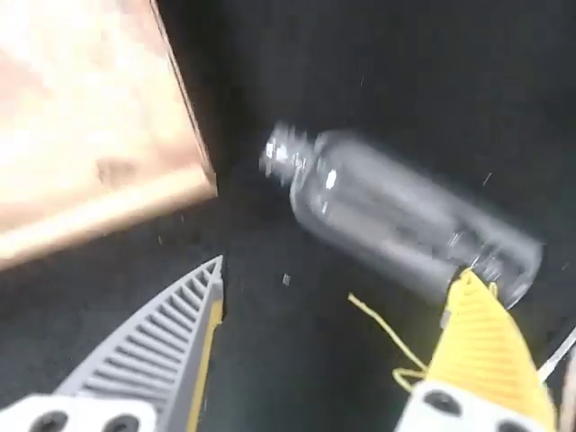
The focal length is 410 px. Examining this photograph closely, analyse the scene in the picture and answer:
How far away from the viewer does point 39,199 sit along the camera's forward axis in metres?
0.194

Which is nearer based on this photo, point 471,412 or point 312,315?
point 471,412

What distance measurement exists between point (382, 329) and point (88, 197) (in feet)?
0.500

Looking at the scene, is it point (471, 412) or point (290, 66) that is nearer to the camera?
point (471, 412)

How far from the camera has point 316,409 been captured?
0.628 ft

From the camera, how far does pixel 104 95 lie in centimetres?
19.6

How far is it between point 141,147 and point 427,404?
0.165 metres

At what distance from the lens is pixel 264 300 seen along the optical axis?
0.635 feet

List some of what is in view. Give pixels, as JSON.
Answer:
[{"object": "bottle", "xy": [396, 217]}]

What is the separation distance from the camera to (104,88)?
7.73 inches

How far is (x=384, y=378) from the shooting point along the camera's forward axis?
193mm

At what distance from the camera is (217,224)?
7.69 inches

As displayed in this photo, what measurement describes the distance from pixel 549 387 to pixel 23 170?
0.880 ft

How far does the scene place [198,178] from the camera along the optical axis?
7.62 inches

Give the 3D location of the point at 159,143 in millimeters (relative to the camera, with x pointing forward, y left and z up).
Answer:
(195, 56, 32)

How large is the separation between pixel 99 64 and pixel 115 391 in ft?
0.548

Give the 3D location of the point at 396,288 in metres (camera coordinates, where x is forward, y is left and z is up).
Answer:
(0.195, -0.056, -0.037)
